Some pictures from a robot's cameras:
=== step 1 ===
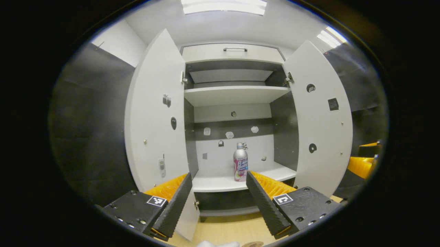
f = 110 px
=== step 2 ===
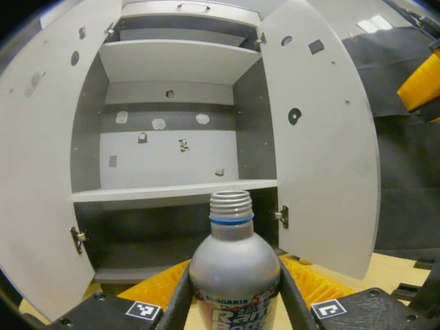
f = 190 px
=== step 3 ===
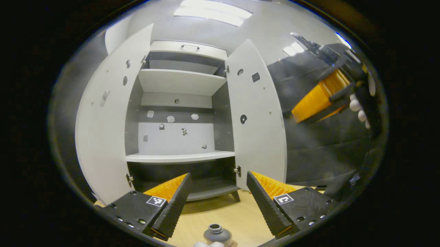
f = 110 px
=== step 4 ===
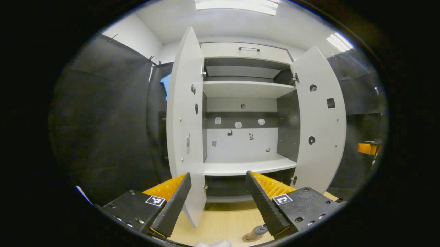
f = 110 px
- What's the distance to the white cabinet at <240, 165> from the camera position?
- approximately 20.6 inches
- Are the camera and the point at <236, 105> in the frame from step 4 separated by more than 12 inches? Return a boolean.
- true
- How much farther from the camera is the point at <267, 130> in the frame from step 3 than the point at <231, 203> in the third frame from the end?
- 7.9 inches
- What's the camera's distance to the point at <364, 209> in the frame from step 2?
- approximately 8.2 inches
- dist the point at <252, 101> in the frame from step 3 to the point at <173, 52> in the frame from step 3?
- approximately 20.1 inches
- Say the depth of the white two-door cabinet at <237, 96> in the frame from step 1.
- approximately 19.8 inches
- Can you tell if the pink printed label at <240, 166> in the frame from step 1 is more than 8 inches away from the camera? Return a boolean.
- true
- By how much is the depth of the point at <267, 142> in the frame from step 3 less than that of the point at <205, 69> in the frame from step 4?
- 8.6 inches
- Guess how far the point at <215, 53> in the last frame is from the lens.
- approximately 16.6 inches
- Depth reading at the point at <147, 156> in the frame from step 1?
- approximately 5.8 inches
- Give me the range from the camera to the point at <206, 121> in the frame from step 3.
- approximately 28.8 inches
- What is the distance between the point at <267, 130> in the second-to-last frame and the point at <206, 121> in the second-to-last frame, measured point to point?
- approximately 19.0 inches
